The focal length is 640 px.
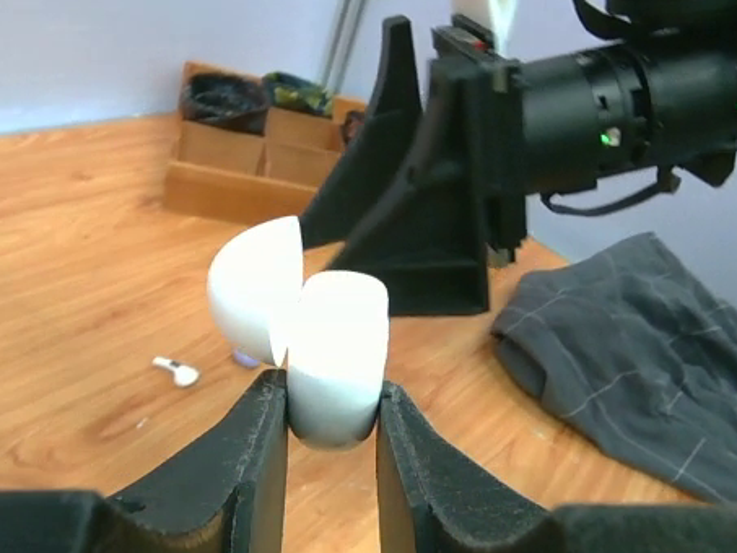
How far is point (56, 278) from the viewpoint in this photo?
45.0cm

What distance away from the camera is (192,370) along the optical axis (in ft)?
1.35

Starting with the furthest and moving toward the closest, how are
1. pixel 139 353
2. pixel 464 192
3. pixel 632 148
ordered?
pixel 139 353 → pixel 632 148 → pixel 464 192

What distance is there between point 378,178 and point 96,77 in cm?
48.0

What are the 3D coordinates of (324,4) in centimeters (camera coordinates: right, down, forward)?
(-6.1, -37.1, 88.6)

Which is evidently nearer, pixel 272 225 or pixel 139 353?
pixel 272 225

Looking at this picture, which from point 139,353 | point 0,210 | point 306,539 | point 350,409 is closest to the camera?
point 350,409

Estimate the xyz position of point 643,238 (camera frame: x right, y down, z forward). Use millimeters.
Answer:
(275, -37, 653)

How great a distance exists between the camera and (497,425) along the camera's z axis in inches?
18.73

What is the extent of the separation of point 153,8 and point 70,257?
34.0 centimetres

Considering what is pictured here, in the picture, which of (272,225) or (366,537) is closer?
(272,225)

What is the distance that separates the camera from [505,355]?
1.739 ft

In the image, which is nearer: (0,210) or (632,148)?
(632,148)

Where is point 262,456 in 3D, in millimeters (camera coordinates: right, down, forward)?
(-16, 28, 96)

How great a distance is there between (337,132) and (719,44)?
0.49 m

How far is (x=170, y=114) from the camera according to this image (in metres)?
0.73

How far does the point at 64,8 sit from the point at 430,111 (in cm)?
52.7

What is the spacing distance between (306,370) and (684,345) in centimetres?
51.7

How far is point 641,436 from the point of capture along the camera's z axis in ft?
1.62

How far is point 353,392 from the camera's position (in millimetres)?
123

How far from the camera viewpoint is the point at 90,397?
376 millimetres

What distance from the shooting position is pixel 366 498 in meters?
0.38

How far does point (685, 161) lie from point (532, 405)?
267 mm
